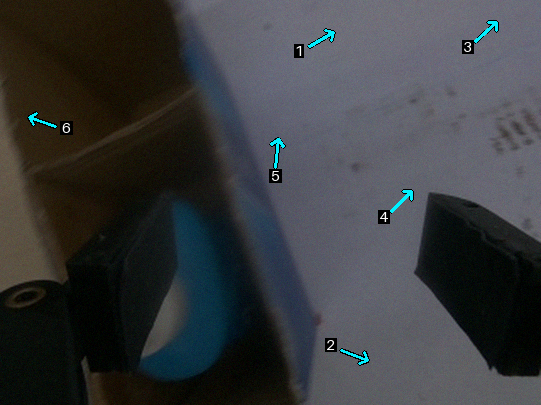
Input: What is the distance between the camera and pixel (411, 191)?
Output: 31.2 cm
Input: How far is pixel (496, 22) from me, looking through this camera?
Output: 31.5 cm
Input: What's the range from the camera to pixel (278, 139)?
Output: 33.0 cm
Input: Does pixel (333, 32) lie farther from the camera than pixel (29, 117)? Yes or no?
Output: Yes
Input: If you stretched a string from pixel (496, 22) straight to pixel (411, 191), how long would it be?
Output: 16.2 cm
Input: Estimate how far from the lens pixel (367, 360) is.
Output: 30.6 cm
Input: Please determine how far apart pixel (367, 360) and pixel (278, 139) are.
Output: 20.4 cm
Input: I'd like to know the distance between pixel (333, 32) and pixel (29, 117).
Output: 25.6 cm
